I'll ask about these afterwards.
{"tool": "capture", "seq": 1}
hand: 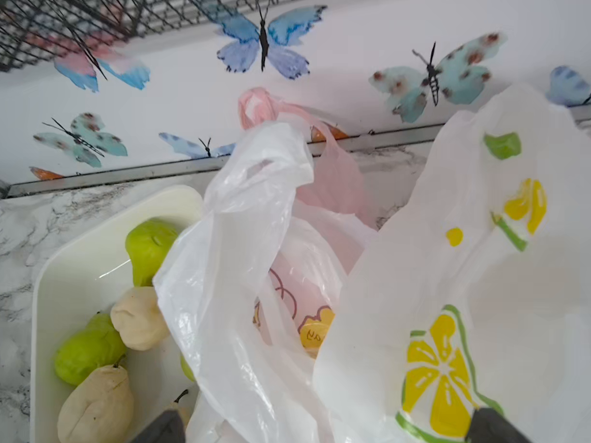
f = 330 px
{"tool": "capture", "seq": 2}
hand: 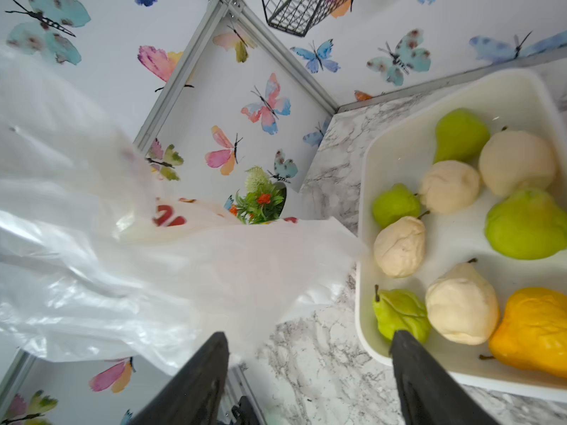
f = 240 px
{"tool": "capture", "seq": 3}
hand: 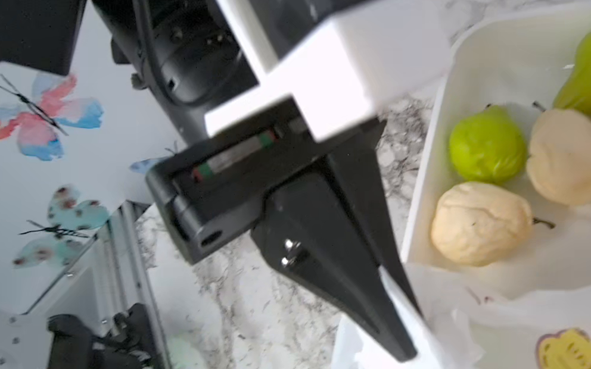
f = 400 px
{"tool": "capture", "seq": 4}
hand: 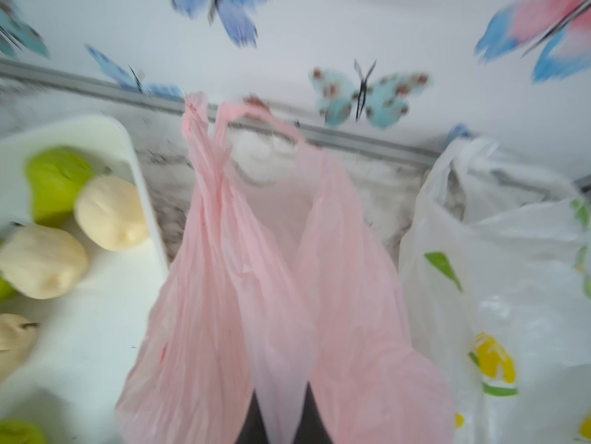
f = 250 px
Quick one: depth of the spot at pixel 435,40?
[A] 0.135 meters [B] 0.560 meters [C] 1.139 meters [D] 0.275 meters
[D]
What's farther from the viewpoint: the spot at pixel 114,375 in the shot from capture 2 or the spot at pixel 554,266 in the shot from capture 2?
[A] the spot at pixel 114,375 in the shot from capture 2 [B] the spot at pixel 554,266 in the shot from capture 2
[A]
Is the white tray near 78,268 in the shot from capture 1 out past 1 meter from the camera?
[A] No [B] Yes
[A]
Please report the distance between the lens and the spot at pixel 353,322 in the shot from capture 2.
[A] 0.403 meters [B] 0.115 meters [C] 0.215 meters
[A]
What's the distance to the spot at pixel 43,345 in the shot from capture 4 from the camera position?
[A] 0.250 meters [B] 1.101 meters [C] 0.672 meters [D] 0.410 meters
[A]
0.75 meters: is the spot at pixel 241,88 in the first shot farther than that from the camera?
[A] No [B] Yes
[A]
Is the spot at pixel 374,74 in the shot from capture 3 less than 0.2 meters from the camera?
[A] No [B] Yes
[B]
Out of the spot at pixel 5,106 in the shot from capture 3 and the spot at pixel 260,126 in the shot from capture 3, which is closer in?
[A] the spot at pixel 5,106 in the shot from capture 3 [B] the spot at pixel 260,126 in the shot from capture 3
[B]
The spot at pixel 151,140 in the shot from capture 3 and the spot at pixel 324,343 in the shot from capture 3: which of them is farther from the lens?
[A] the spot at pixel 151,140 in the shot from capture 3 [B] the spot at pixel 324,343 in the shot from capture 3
[A]
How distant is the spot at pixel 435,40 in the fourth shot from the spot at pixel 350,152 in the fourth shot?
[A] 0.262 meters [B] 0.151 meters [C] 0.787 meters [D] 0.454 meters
[B]
